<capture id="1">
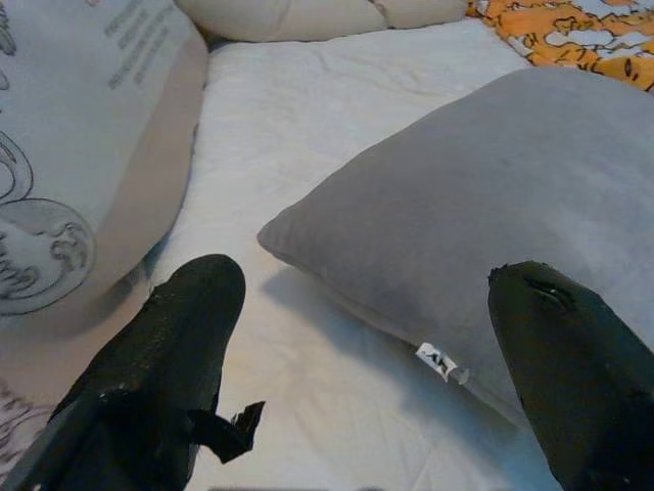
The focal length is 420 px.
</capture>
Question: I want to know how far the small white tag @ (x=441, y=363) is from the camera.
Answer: 23.6 cm.

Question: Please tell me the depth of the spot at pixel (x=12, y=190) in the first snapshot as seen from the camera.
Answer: 27.5 cm.

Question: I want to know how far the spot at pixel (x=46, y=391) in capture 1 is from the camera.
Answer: 25.8 cm.

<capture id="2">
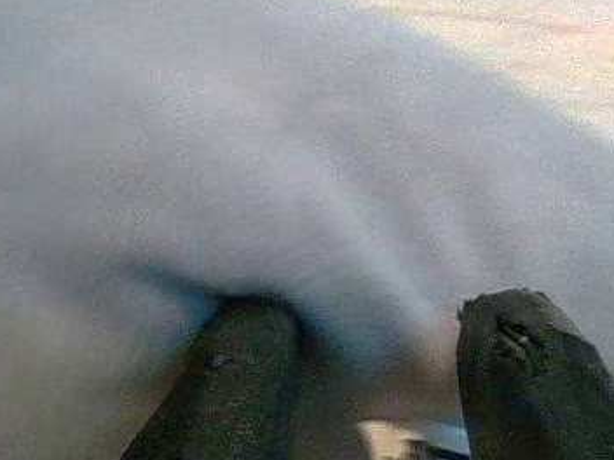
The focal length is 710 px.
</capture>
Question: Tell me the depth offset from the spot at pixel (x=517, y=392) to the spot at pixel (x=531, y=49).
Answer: 32.9 cm.

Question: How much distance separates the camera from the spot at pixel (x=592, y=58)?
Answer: 40.6 cm.

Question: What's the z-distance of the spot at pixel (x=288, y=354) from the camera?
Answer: 8.5 cm.

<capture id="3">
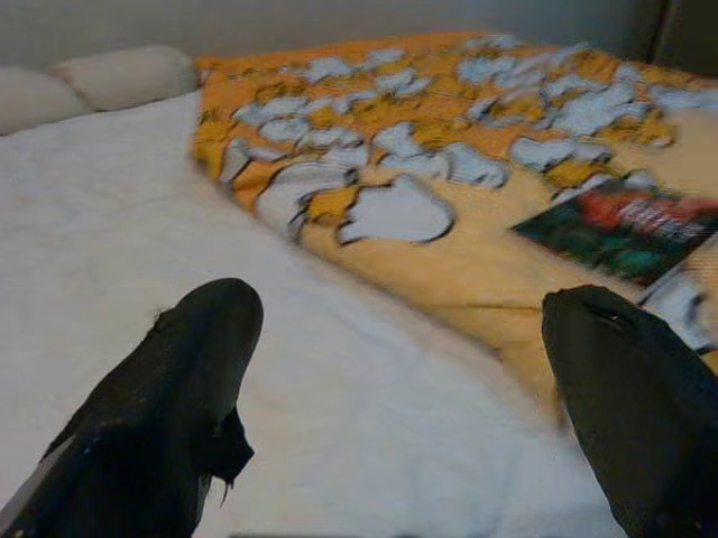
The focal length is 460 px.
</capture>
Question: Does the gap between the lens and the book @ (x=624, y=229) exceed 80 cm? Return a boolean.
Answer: False

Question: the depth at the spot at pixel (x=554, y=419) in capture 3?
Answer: 31.3 cm.

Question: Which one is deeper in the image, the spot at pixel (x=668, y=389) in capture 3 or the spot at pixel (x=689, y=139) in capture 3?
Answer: The spot at pixel (x=689, y=139) in capture 3.

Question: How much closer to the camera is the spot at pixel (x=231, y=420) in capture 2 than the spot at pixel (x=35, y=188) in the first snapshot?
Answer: 22.3 cm.

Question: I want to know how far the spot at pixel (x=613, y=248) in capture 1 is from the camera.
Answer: 23.9 cm.

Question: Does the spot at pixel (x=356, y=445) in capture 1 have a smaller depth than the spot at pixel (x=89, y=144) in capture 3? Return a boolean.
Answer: True

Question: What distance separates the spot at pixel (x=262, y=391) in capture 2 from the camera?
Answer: 7.4 cm.

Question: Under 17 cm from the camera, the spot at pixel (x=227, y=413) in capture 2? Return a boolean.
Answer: True

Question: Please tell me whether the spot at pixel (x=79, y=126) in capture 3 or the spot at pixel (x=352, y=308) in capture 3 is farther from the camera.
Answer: The spot at pixel (x=79, y=126) in capture 3.

